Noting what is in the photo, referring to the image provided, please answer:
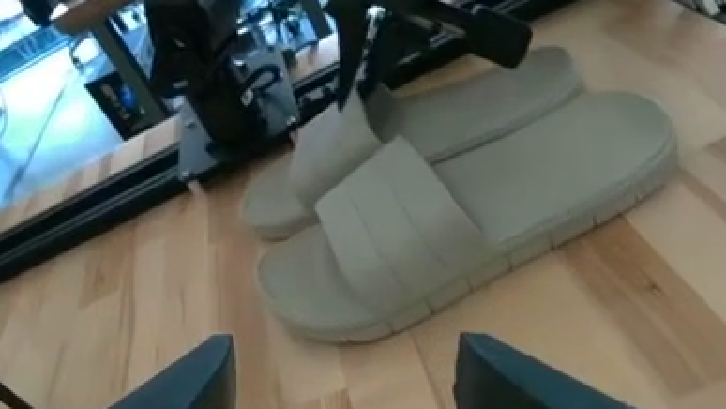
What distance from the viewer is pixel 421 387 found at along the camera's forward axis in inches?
12.60

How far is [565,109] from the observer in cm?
41.2

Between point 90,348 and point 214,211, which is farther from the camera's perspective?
point 214,211

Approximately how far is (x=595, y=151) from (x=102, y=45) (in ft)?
5.830

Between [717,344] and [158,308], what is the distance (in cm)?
36.3

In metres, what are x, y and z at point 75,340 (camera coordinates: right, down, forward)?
(-0.235, 0.111, 0.467)

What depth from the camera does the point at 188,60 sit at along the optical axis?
0.509 metres

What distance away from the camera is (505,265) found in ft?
1.140

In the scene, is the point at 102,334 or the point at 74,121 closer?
the point at 102,334

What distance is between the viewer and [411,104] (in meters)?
0.472

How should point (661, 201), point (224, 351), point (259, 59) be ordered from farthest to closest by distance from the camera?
1. point (259, 59)
2. point (661, 201)
3. point (224, 351)

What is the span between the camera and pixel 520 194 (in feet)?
1.205

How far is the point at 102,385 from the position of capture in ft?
1.359

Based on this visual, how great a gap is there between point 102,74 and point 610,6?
7.533 ft

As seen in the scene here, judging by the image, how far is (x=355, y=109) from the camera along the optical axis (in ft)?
1.419

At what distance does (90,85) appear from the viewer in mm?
2423

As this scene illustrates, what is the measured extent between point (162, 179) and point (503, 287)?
36.7 centimetres

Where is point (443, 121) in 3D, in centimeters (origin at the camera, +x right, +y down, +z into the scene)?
(5.5, -5.8, 44.7)

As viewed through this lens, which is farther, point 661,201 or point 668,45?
point 668,45

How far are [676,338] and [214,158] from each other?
40.4 centimetres

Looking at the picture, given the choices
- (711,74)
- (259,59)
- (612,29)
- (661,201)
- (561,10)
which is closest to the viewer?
(661,201)

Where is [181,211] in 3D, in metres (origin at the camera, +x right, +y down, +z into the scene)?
(-0.173, 0.006, 0.563)

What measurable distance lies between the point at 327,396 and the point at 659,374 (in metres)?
0.165
